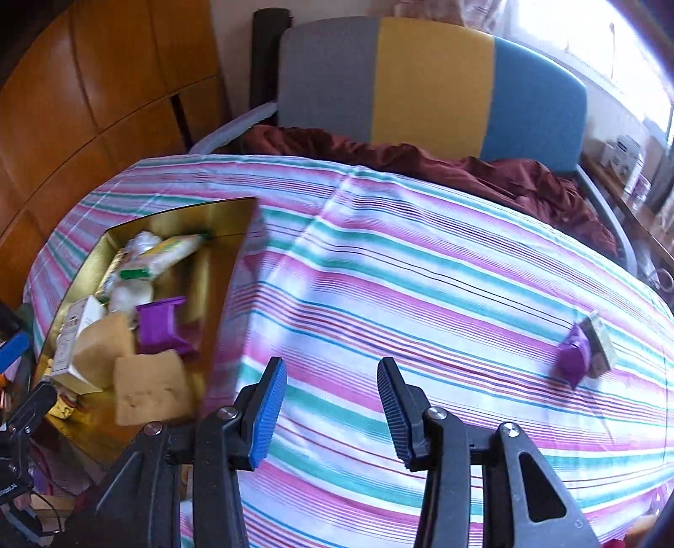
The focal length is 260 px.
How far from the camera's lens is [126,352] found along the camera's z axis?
0.553 feet

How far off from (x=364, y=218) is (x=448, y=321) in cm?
16.0

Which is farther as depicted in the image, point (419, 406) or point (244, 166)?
point (244, 166)

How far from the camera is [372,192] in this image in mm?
338

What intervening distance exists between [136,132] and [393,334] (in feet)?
3.90

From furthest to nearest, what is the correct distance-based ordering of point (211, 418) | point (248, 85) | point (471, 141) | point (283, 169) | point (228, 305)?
1. point (248, 85)
2. point (471, 141)
3. point (283, 169)
4. point (228, 305)
5. point (211, 418)

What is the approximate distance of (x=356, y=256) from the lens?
0.27m

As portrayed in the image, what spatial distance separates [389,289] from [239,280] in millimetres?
136

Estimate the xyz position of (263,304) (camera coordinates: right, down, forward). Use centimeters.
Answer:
(-6.4, 0.9, 23.7)

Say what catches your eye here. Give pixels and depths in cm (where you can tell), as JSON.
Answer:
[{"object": "tin", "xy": [231, 260]}, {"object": "purple packet", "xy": [161, 329], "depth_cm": 19.2}]

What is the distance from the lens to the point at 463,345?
0.20 metres

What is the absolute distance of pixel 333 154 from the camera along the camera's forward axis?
43.5cm

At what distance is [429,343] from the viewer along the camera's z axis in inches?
8.18

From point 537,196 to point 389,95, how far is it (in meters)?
0.56

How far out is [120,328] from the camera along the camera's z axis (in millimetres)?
171

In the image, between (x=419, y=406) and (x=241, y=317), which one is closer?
(x=419, y=406)

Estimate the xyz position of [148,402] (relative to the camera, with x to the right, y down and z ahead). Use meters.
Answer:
(-0.138, 0.081, 0.147)

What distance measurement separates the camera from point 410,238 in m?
0.28
